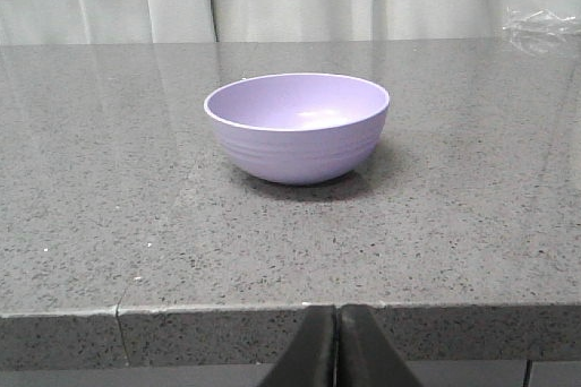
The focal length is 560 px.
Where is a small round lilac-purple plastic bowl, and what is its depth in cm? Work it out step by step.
Position in the image: (302, 149)
Edge pixels: (215, 134), (383, 123)
Span in pixels = sqrt((383 - 215)^2 + (134 - 123)^2) = 168 px
True span ≈ 11.6 cm
Distance = focal length * true span / span in pixels = 560 * 11.6 / 168 = 38.7 cm
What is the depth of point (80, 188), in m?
0.421
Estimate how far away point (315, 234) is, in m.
0.355
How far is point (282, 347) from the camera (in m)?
0.305
